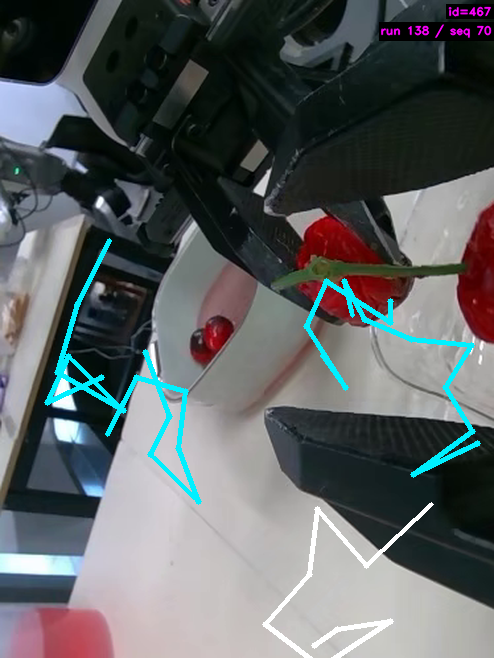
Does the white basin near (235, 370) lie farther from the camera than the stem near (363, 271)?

Yep.

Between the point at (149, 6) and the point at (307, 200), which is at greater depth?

Farther: the point at (149, 6)

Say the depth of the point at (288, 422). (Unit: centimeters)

The camera is 8.3 centimeters from the point at (288, 422).

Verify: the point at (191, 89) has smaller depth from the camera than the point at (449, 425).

Nope.

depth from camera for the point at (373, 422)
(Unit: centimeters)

It's roughly 7.7 centimeters from the lens.

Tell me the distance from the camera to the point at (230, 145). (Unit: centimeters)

Close to 15.0 centimeters.

